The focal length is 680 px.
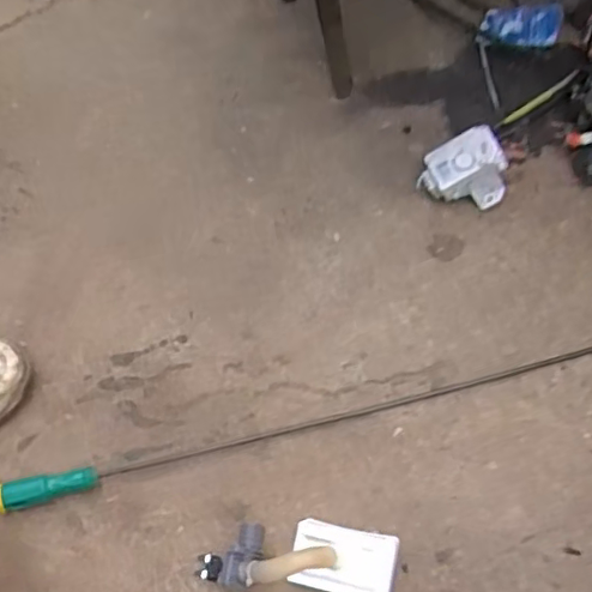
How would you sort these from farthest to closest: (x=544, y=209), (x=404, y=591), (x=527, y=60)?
1. (x=527, y=60)
2. (x=544, y=209)
3. (x=404, y=591)

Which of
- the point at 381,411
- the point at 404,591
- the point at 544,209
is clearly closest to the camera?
the point at 404,591

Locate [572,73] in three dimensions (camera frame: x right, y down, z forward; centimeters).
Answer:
(36.5, -29.4, 90.4)

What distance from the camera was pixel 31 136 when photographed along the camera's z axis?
1.010 metres

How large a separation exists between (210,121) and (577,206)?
51.3 cm

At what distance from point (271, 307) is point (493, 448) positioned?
0.303 meters

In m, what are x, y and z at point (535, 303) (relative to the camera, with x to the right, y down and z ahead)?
(0.276, 0.009, 0.788)

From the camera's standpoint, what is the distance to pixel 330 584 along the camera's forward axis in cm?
65.8

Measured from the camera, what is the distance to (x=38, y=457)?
2.552 feet

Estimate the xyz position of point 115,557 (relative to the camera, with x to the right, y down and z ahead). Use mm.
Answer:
(-191, 278, 722)

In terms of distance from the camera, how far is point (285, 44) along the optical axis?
1.031 m

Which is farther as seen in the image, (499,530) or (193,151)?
(193,151)

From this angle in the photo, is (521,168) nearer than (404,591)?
No

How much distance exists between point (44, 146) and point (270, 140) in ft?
1.087

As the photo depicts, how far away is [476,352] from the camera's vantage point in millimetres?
770

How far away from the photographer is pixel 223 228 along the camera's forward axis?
0.895 meters

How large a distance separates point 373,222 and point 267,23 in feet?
1.293

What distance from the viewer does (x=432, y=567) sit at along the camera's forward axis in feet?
2.232

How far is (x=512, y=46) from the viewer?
3.120 ft

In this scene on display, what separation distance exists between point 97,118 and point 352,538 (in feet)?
2.287

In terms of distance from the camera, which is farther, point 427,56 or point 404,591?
point 427,56

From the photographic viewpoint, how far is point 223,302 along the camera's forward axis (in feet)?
2.769

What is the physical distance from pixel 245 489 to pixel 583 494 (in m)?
0.351
